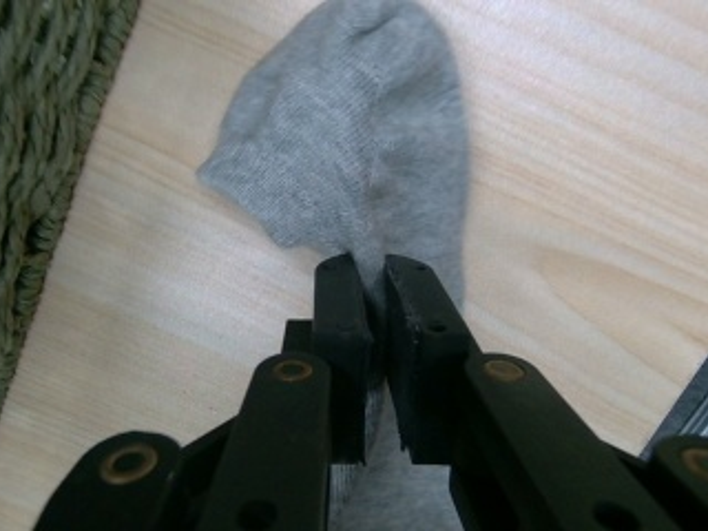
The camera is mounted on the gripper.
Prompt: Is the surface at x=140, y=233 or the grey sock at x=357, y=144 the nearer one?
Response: The grey sock at x=357, y=144.

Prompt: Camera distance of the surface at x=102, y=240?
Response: Roughly 136 millimeters.

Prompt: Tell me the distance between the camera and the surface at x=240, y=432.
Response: Roughly 59 millimeters.

